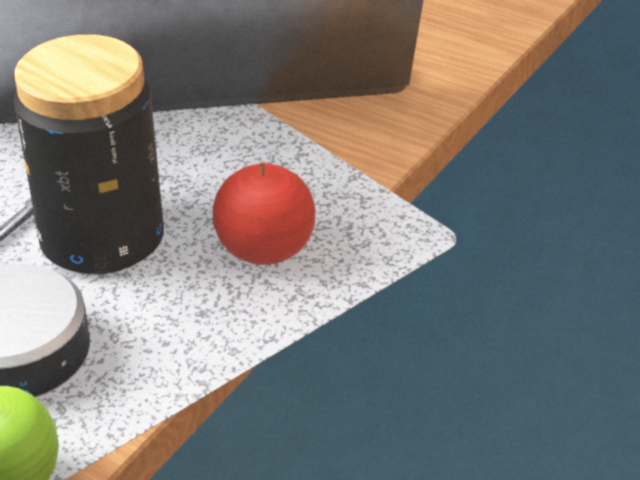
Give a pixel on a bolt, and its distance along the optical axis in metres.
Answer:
[16,220], 0.831 metres

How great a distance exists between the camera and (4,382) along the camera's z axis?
2.306ft

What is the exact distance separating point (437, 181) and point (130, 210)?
1264 millimetres

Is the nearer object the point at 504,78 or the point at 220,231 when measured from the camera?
the point at 220,231

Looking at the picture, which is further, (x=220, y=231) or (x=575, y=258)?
(x=575, y=258)

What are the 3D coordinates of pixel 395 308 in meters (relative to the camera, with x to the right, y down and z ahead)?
(0.102, 0.093, 1.778)

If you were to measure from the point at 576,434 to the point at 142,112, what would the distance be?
3.260ft

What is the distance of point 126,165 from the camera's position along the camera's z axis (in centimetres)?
75.6

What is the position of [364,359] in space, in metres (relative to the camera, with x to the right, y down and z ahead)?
(0.058, 0.155, 1.702)

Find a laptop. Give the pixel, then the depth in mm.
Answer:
(230, 46), 892 mm

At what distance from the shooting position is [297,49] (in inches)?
35.58

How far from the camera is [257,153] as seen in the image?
2.959ft

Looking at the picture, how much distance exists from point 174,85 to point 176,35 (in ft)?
0.177

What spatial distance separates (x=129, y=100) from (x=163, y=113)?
0.663 feet

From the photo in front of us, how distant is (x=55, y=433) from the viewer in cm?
65.4

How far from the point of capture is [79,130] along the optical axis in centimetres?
73.0

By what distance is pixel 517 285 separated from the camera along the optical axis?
5.953 feet

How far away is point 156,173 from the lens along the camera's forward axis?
2.593ft

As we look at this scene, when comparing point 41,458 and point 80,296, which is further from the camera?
point 80,296
